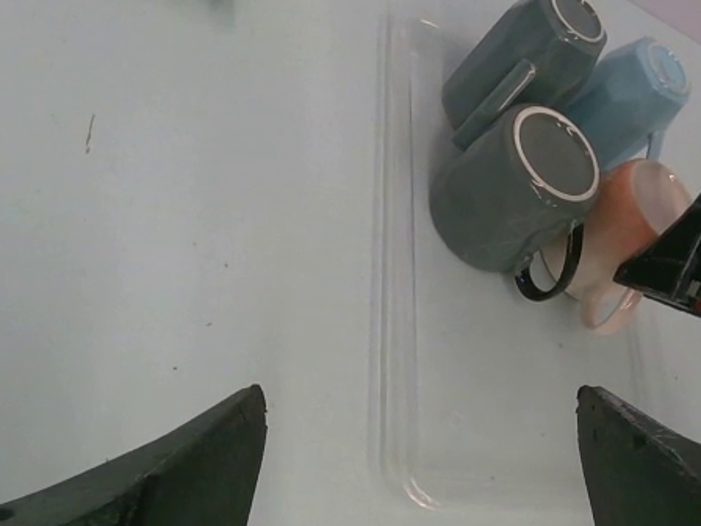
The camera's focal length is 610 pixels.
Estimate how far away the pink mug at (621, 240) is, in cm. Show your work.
Actual span ≈ 12.6 cm
Edges: (582, 318), (660, 164)
Span in the image = √((660 − 582)² + (318 − 164)²) = 173 px
Distance = focal length × actual span / span in the image = 610 × 12.6 / 173 = 44.4 cm
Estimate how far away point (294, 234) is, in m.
0.375
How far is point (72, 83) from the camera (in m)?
0.333
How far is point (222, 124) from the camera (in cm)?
37.3
